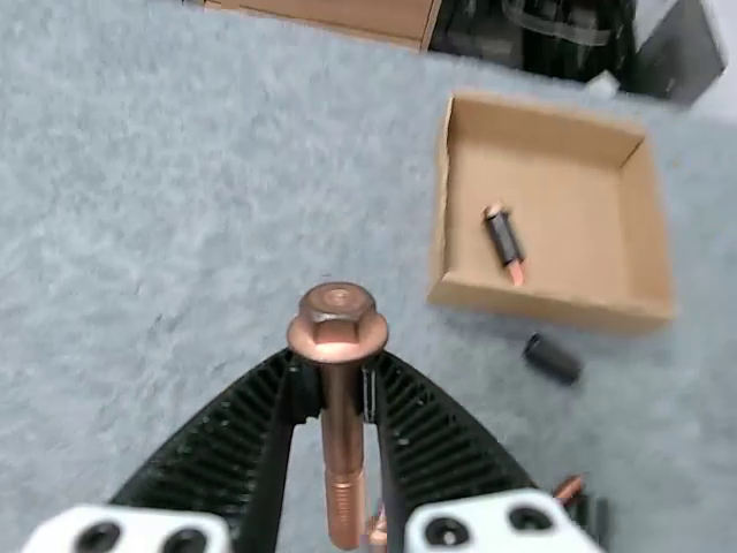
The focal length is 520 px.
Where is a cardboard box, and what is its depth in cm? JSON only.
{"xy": [541, 304], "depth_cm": 32.5}
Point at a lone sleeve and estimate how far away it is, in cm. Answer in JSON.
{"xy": [552, 358], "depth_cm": 32.3}
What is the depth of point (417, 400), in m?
0.109
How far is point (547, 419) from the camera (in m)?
0.317
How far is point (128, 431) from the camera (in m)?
0.300
